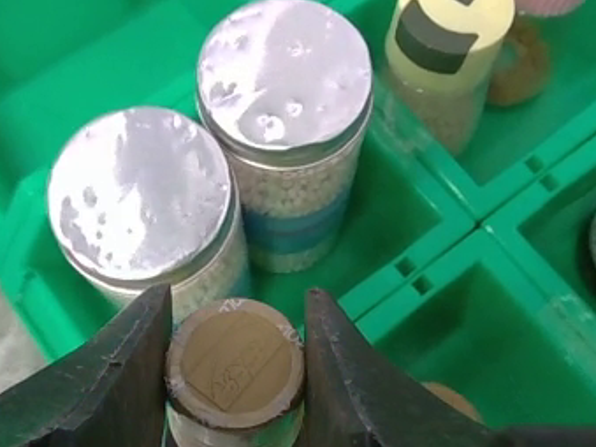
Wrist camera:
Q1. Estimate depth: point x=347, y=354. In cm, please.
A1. It's about 10.4 cm away.

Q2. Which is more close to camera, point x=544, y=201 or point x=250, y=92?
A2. Pretty sure it's point x=250, y=92.

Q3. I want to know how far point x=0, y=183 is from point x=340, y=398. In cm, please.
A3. 30.8 cm or so.

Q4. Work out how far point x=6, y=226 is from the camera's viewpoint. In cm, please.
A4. 30.2 cm or so.

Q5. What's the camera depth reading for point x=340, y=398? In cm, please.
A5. 8.9 cm.

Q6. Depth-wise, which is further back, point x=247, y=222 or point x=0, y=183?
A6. Point x=0, y=183 is the farther one.

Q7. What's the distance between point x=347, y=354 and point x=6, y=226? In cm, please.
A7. Just about 24.2 cm.

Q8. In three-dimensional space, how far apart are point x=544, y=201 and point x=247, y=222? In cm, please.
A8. Just about 12.1 cm.

